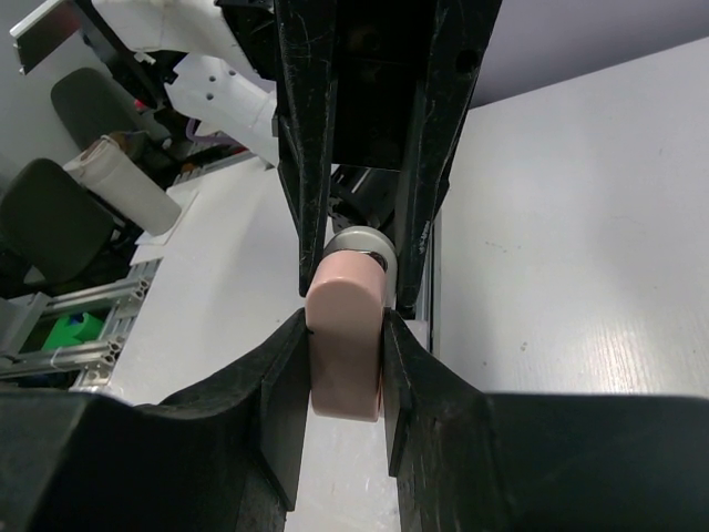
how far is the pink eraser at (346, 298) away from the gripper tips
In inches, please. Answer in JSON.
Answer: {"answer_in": 1.2}
